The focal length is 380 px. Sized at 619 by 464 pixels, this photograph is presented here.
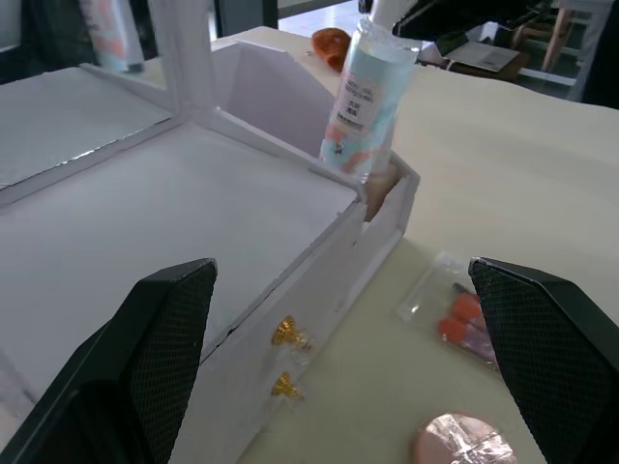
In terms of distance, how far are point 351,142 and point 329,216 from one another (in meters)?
0.05

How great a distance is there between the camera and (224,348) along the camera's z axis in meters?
0.14

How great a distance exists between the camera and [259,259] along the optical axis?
17.5 centimetres

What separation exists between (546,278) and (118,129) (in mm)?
221

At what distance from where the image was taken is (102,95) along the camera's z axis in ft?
0.72

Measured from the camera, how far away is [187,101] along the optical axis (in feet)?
0.76

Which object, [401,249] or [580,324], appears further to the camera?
[401,249]

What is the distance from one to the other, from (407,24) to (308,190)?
0.305ft

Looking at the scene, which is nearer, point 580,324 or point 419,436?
point 580,324

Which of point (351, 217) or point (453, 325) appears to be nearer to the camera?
point (351, 217)

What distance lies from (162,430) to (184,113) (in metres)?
0.21

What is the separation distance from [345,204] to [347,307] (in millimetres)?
117

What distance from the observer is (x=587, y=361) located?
0.200ft

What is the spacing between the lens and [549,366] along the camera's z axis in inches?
2.73

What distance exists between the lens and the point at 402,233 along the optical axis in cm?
34.7

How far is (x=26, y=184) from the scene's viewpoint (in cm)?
18.6

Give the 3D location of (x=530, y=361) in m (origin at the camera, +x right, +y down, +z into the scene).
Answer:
(0.044, 0.026, 0.075)

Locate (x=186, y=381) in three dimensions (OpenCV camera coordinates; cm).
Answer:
(-2.5, 3.1, 7.7)

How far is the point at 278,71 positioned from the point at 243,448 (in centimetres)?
26.8

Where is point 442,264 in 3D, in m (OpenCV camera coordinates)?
(0.119, 0.031, 0.341)

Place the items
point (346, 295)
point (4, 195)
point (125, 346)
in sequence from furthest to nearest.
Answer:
point (346, 295) → point (4, 195) → point (125, 346)

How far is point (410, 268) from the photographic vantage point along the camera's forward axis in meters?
0.34

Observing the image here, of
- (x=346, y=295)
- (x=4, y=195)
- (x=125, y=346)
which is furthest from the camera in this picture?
(x=346, y=295)
